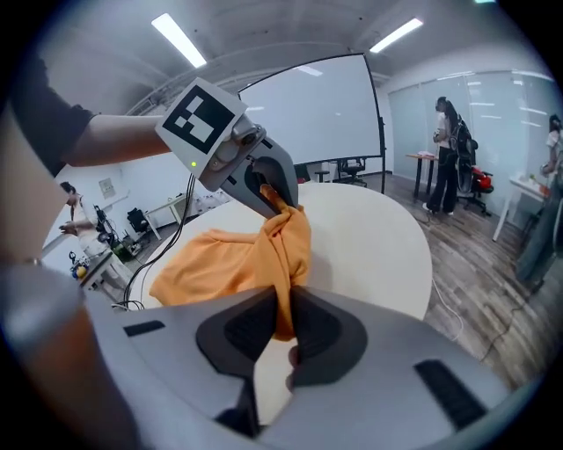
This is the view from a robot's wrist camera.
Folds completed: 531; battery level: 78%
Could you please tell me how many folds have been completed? 531 folds have been completed.
Give me the range from the camera to pixel <164, 218>. Roughly is fine. Reply in plain English. I'd say 3.3 m.
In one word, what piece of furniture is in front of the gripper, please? Table
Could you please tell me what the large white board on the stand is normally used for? Writing or presenting information
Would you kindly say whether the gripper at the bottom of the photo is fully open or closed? Mostly closed
Judging by depth only, is pixel <225, 194> nearer to the viewer than pixel <359, 109>? Write 1 for yes and 0 for no. 0
How far away does the spot at pixel <369, 237> sit from the point where this was shot? Roughly is fine. Reply in plain English. The spot at pixel <369, 237> sits about 0.3 m away.
